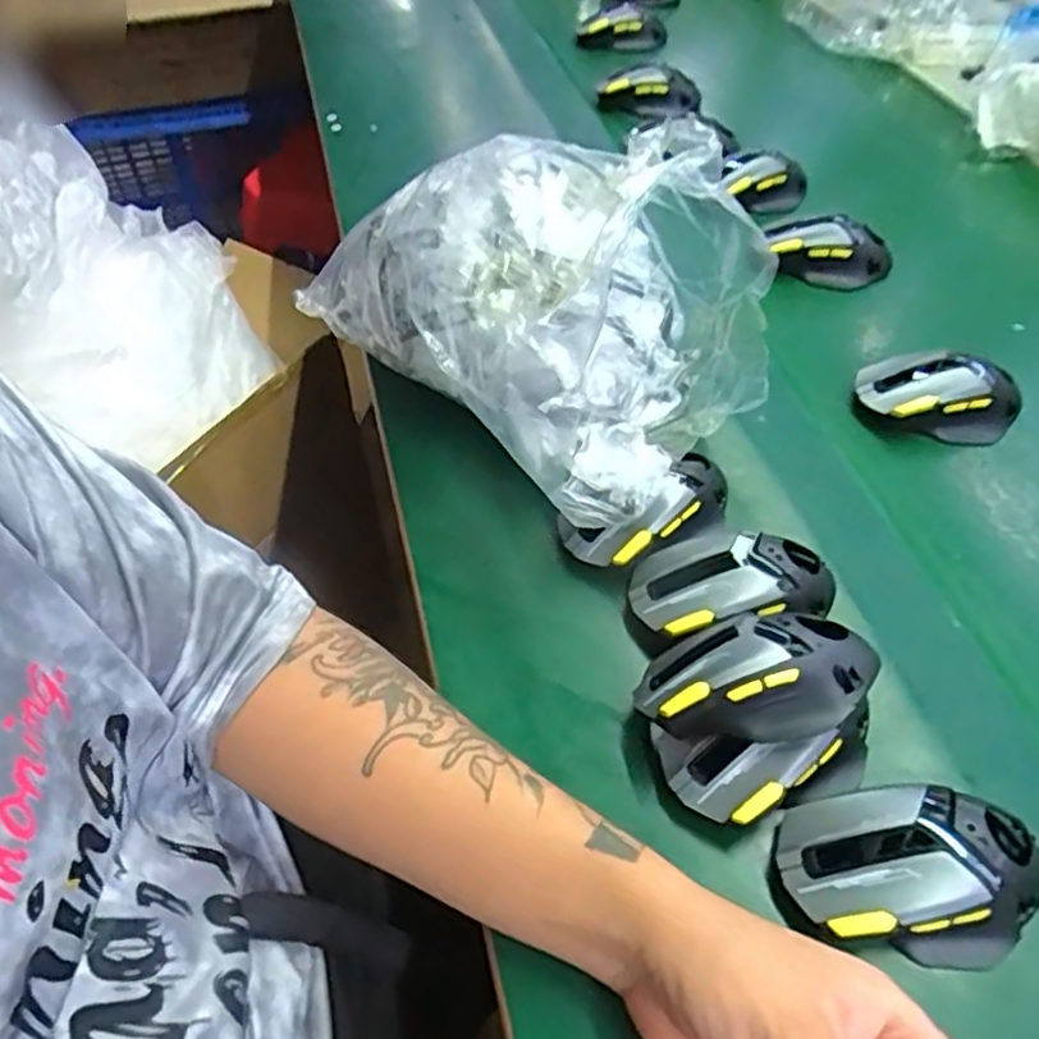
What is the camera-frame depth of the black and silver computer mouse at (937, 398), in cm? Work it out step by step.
Opposite edges: (853, 380), (1021, 410)
Actual size across the view ≈ 12.1 cm
Size in the image = √((1021 − 853)² + (410 − 380)²) = 171 px
Focal length ≈ 780 px
Depth = focal length × actual size / size in the image = 780 × 12.1 / 171 = 55.2 cm
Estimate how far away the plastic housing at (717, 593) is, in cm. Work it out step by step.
Opposite edges: (624, 620), (831, 572)
Actual size across the view ≈ 12.5 cm
Size in the image = √((831 − 624)² + (620 − 572)²) = 212 px
Depth = focal length × actual size / size in the image = 780 × 12.5 / 212 = 46.0 cm
